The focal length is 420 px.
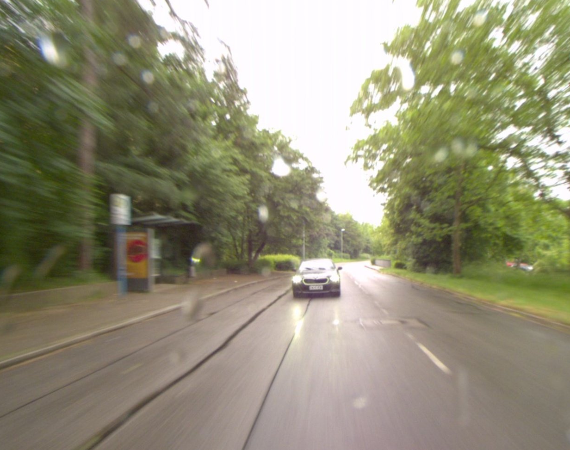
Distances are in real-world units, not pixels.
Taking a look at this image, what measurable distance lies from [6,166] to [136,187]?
5357 millimetres

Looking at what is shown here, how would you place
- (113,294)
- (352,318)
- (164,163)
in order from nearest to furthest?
(352,318), (113,294), (164,163)

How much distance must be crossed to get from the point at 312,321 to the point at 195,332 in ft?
9.94

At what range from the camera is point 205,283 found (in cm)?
2246

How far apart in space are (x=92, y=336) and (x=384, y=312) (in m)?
7.35

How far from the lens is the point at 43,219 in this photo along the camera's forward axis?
460 inches

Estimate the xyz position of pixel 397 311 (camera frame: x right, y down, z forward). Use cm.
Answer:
(334, 255, 1197)

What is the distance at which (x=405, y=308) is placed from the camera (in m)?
12.6

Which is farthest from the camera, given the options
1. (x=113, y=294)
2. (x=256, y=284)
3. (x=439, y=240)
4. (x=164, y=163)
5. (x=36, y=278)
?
(x=439, y=240)

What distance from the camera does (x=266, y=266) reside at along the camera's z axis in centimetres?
3739

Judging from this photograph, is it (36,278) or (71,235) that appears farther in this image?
(36,278)

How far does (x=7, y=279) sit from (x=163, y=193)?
180 inches

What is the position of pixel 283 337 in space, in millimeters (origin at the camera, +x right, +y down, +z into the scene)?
(-4, 2396, 8824)

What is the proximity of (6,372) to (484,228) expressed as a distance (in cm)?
2852

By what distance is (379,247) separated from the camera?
61.7 m

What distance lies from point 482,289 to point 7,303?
50.9ft

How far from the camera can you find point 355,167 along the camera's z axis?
64.4 feet

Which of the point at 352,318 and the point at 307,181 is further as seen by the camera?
the point at 307,181

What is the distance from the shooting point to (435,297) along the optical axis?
618 inches

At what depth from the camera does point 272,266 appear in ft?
135

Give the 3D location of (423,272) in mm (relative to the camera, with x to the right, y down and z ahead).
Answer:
(9529, 3284, 27832)

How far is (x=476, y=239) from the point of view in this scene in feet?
107

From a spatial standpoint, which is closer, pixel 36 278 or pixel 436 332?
pixel 436 332
